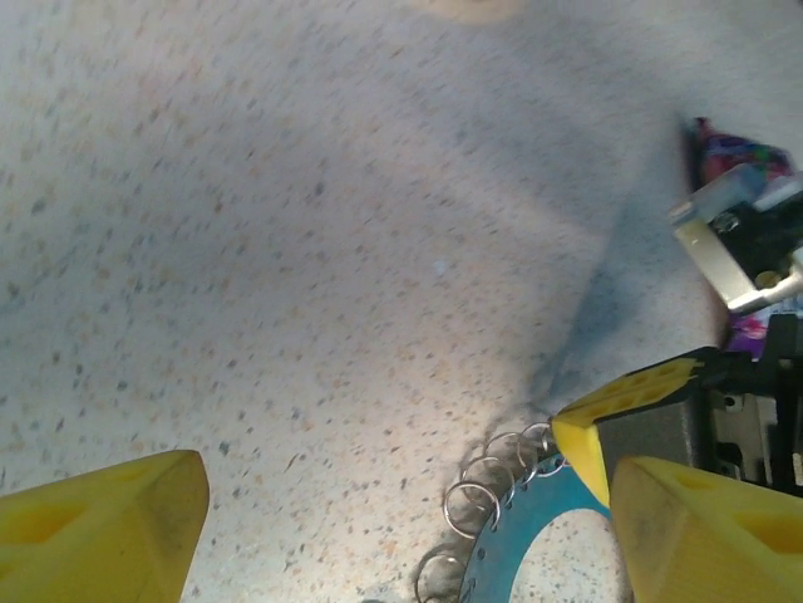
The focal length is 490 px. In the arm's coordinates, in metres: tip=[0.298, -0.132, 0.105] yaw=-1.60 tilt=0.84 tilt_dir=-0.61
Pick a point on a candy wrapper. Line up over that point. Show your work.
Candy wrapper: pixel (723, 151)
Going straight down, the gripper lands at: (267, 441)
Error right in the image ≈ 0.294 m
Error up in the image ≈ 0.184 m
Image right, in the arm's axes = (cos(yaw), sin(yaw)) = (cos(-1.60), sin(-1.60)) = (-0.029, -1.000)
Image up, in the arm's axes = (-sin(yaw), cos(yaw)) = (1.000, -0.029)
Move = error right * image right + error up * image up = 0.294 * (-0.029, -1.000) + 0.184 * (1.000, -0.029) = (0.175, -0.299) m
New position = tip + move = (0.298, -0.132) + (0.175, -0.299) = (0.473, -0.431) m
Distance to move = sqrt(0.175^2 + (-0.299)^2) = 0.346 m
Already lined up (within 0.02 m)? 0.346 >= 0.02, so no
